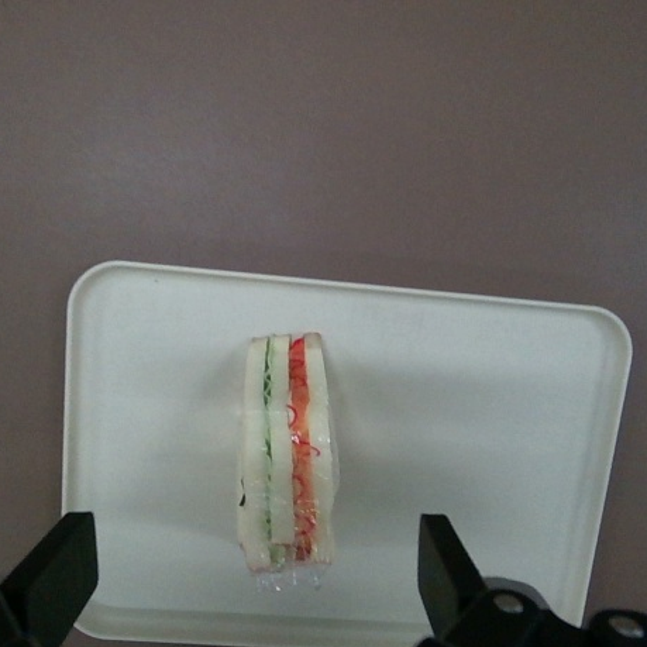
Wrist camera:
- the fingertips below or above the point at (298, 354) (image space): below
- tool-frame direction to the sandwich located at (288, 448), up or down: down
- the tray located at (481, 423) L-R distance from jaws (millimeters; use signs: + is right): +137
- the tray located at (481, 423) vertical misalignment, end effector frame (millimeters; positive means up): -37
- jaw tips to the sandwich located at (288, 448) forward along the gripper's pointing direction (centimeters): 14.1
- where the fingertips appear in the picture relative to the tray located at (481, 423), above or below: below
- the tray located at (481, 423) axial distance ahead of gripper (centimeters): 21.1
